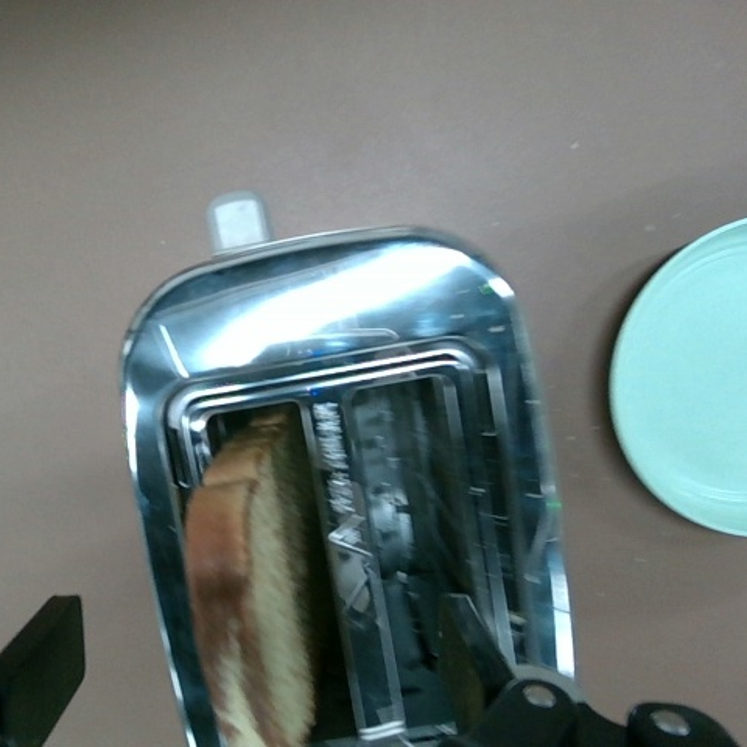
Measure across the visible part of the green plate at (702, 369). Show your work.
Real span ~ 17.7 cm
Edges: (701, 238), (701, 523)
Span in pixels = 523 - 238 = 285 px
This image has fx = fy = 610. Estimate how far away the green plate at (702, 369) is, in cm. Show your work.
Depth = focal length * real span / span in pixels = 610 * 17.7 / 285 = 37.9 cm
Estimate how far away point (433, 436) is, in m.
0.227
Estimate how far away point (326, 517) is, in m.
0.223
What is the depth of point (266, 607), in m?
0.187
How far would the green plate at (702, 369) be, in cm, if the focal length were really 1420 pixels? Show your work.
Depth = focal length * real span / span in pixels = 1420 * 17.7 / 285 = 88.2 cm
